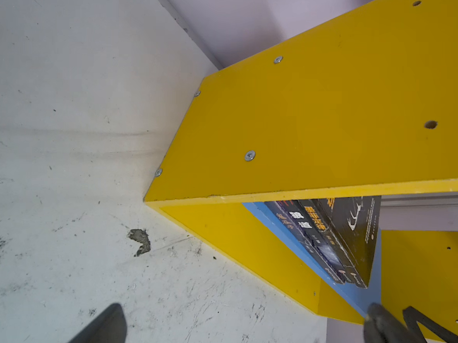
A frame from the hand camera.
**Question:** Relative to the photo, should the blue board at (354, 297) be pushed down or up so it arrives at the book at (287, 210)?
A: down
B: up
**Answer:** B

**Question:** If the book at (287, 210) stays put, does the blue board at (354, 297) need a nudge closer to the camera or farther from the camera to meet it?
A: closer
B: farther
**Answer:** A

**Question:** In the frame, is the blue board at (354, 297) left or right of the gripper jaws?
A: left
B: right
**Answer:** B

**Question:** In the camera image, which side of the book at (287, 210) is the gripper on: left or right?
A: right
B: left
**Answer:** B

